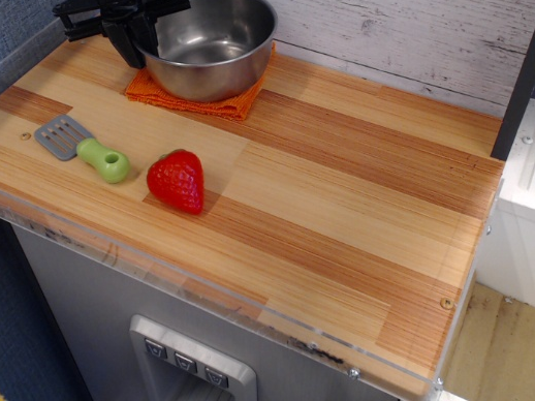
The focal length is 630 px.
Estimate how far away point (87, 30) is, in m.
0.497
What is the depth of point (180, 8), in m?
0.495
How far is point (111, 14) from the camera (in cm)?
49.0
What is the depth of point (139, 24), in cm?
48.9
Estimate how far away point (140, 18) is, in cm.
48.5
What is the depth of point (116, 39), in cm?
49.6
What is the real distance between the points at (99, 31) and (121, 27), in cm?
2.0
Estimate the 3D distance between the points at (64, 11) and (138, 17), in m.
0.056
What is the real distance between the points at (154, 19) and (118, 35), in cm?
3.1
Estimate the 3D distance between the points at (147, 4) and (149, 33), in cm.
2.3
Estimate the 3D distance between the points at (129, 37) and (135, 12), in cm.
2.7
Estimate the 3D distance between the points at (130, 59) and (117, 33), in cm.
2.7
